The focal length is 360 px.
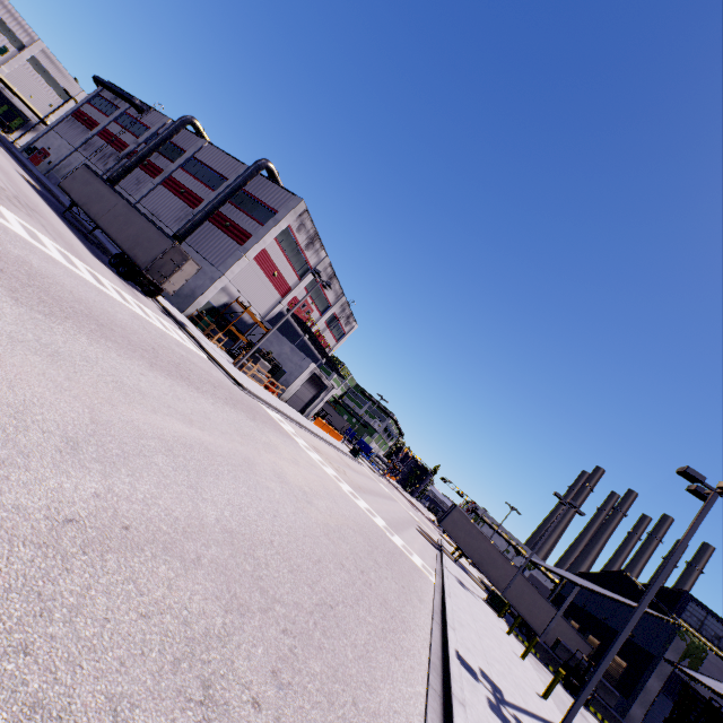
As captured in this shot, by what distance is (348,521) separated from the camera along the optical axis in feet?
47.4

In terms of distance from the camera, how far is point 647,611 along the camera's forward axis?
974 inches

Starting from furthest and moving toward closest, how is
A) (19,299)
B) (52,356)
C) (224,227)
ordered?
(224,227)
(19,299)
(52,356)

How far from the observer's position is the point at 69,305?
988 cm

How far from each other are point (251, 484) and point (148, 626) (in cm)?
579

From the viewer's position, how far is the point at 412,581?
1438 cm

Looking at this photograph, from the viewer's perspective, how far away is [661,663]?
2359cm

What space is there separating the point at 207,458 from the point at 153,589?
182 inches

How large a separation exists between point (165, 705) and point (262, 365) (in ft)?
93.0

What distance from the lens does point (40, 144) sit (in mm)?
46812

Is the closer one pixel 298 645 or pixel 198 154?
pixel 298 645

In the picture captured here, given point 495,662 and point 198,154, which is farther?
point 198,154

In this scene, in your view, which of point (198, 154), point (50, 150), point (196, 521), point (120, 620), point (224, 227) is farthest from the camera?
point (50, 150)

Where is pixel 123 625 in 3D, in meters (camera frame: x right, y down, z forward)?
(-2.16, 2.39, 3.28)

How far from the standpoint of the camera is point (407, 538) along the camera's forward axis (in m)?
24.4

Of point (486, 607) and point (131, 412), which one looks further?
point (486, 607)

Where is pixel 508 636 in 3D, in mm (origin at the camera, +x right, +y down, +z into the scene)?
(8290, 15468, 20328)

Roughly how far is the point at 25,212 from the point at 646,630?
46.3 m

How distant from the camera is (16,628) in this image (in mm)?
2617

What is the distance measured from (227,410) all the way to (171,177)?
3588 cm

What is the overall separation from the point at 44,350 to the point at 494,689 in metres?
13.1

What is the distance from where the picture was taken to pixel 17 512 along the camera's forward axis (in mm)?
3406

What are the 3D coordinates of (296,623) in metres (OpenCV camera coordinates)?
(-0.99, 3.97, 5.48)
